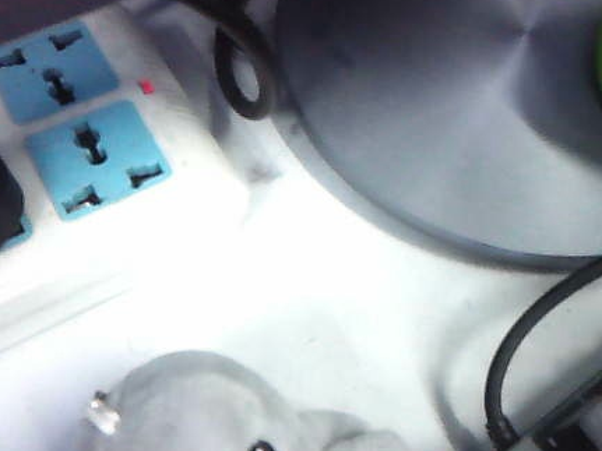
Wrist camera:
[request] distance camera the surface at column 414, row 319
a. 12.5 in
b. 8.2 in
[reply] b
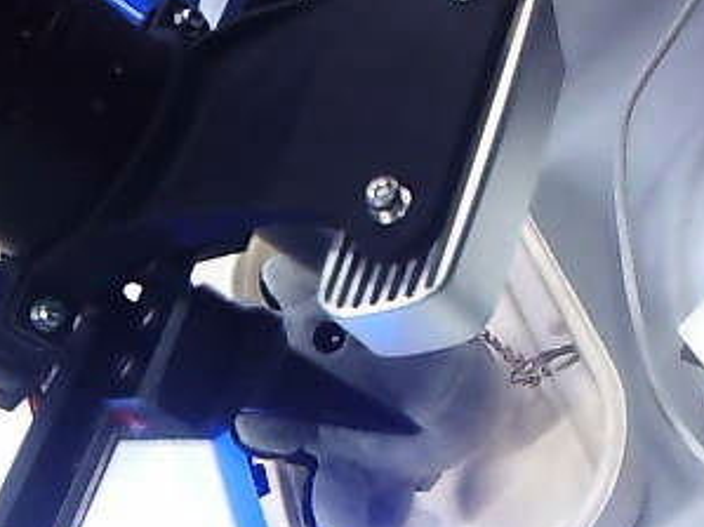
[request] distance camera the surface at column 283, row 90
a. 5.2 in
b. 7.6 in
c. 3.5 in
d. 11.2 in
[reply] b
